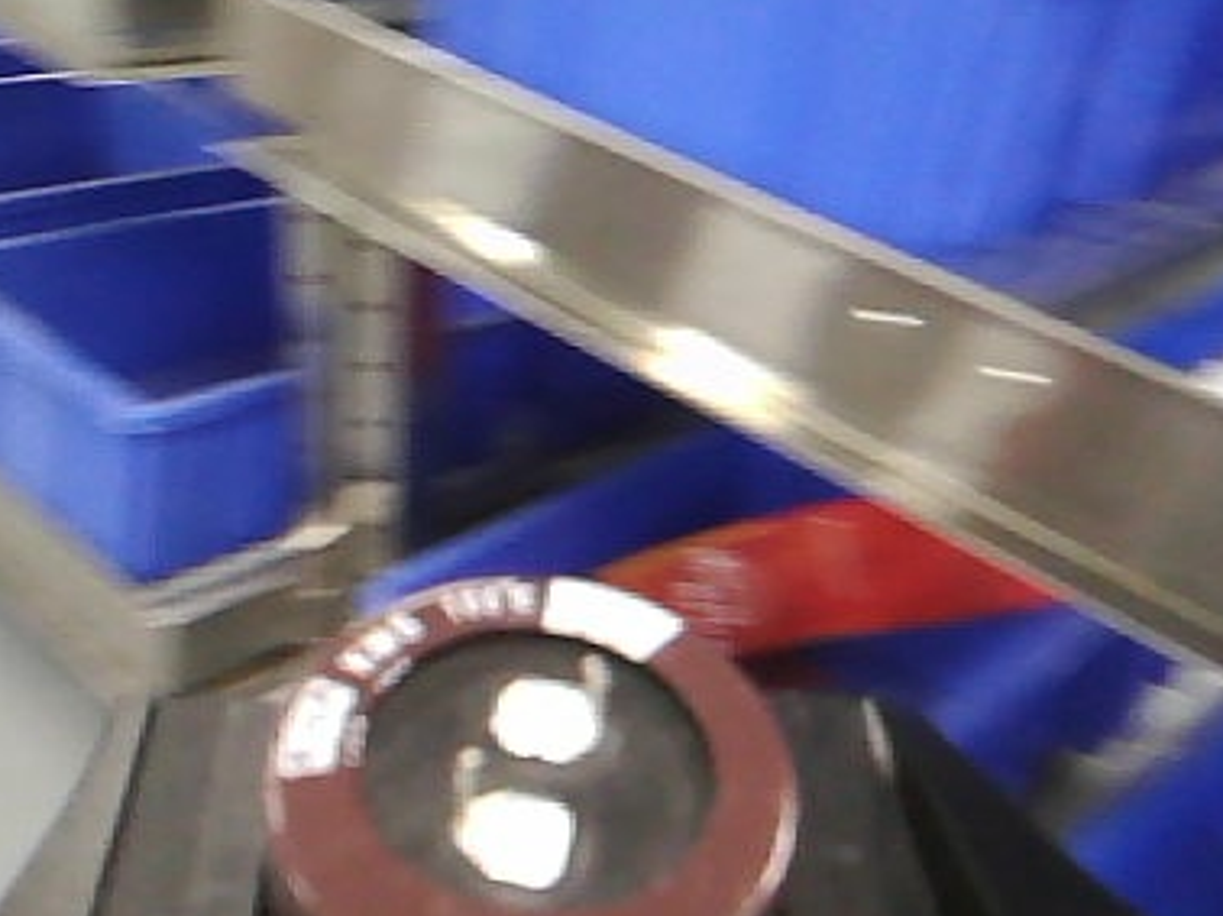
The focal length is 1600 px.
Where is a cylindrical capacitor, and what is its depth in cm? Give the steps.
Location: (532, 788)
Edges: (273, 893), (774, 893)
Size in the image = 774 − 273 = 501 px
True size ≈ 2.8 cm
Depth = focal length × true size ÷ size in the image = 1600 × 2.8 ÷ 501 = 8.9 cm
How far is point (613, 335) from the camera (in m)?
0.70
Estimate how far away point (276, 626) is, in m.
1.25
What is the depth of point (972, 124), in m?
0.63
